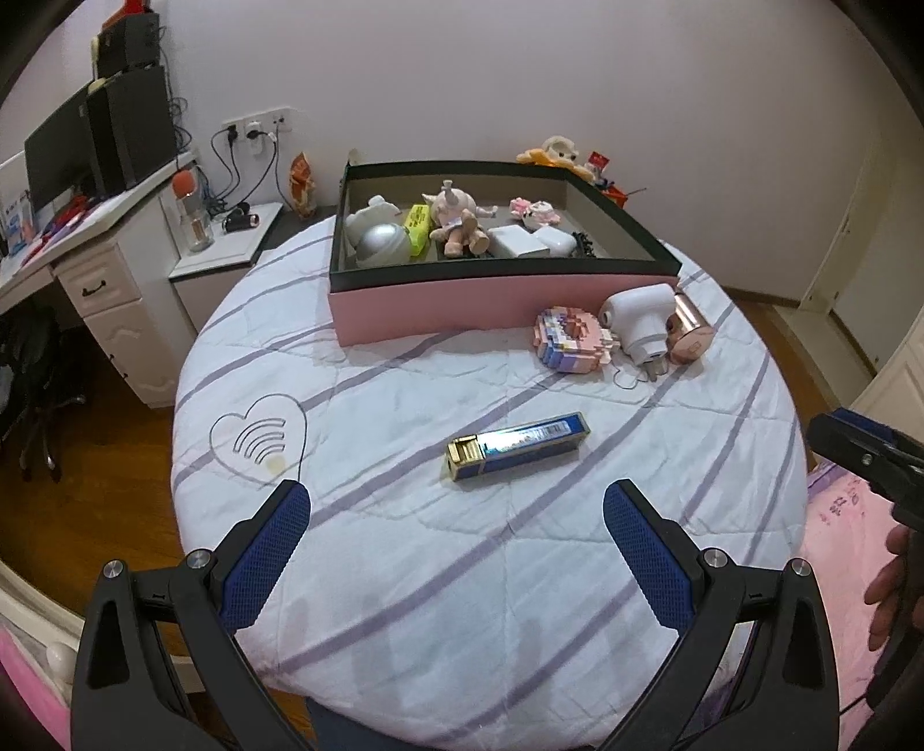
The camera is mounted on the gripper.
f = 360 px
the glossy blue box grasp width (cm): 2.1
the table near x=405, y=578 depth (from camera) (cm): 14.7
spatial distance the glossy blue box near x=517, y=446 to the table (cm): 8.8
